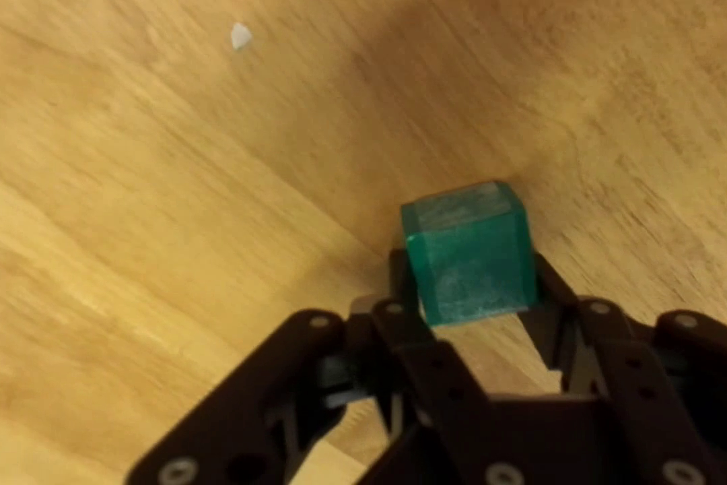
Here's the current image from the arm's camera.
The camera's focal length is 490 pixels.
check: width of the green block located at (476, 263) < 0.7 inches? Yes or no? no
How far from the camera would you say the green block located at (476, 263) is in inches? ~5.5 inches
